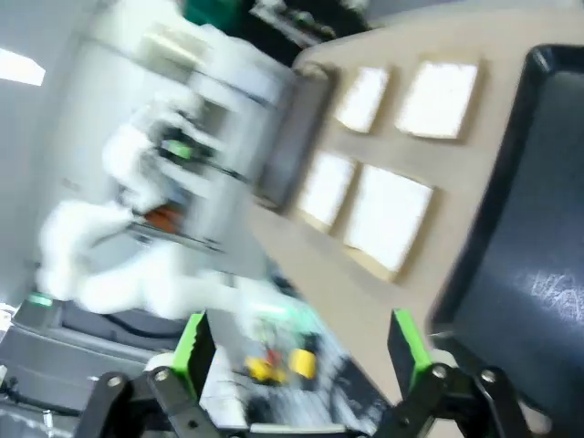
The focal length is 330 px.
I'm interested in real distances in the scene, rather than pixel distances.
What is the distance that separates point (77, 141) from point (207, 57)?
6.668 feet

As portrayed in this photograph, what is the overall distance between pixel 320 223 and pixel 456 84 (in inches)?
14.41

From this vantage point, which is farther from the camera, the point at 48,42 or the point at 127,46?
the point at 127,46

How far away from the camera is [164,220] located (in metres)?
4.23

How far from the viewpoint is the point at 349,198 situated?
1.981 ft

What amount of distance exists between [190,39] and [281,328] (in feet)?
13.39

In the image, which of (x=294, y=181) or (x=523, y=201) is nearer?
(x=523, y=201)

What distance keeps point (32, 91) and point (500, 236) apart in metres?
3.67

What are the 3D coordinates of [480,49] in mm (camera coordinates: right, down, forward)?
(284, -269, 394)

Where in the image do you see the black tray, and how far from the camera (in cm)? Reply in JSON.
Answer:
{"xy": [529, 237], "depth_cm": 28.3}

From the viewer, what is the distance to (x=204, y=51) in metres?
3.80

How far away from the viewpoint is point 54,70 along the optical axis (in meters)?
2.61

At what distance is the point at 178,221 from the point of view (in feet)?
14.16

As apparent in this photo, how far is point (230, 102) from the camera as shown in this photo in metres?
4.13

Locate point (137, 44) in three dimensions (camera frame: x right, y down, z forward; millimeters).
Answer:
(-1989, -2346, 3464)

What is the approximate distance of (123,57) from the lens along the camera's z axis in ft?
11.34

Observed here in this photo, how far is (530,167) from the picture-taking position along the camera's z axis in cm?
29.7

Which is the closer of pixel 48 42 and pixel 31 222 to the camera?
pixel 48 42
